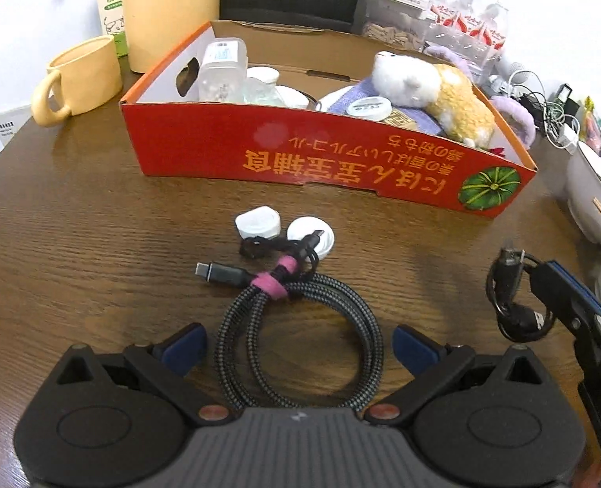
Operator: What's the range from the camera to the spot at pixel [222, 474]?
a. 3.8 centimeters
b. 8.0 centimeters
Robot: a
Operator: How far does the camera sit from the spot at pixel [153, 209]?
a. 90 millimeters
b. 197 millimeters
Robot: b
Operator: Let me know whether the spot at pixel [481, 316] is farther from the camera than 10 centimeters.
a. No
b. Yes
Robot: b
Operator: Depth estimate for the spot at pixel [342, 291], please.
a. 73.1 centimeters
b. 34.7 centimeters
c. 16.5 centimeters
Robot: c
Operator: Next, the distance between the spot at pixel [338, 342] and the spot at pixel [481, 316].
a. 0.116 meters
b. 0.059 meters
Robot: a
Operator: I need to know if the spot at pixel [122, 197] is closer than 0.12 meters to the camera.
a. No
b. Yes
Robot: a
